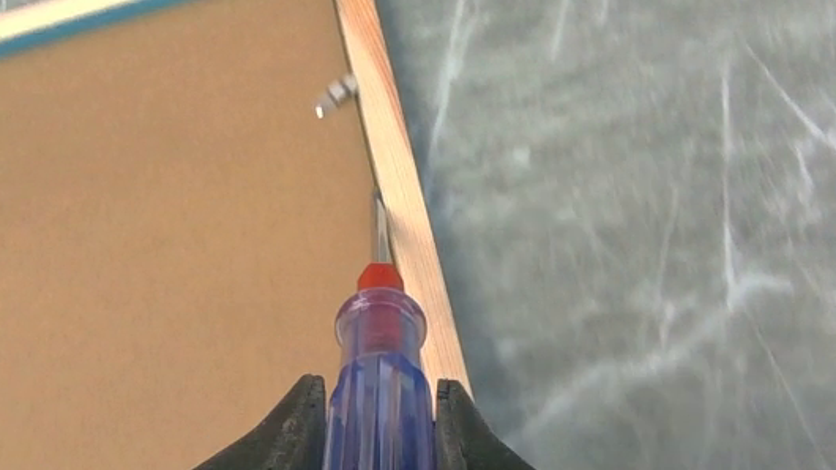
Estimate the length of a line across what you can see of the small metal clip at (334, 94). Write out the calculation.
Actual span ≈ 2.1 cm
Edges: (314, 108), (356, 81)
Span in pixels = √((356 − 314)² + (108 − 81)²) = 50 px
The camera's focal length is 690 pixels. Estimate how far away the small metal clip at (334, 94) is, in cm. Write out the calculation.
Distance = focal length × actual span / span in pixels = 690 × 2.1 / 50 = 29.0 cm
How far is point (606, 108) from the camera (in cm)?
27.5
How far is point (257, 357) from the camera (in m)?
0.26
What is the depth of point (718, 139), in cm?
26.4
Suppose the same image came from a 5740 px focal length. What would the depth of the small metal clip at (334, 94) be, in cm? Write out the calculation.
Distance = focal length × actual span / span in pixels = 5740 × 2.1 / 50 = 241.1 cm
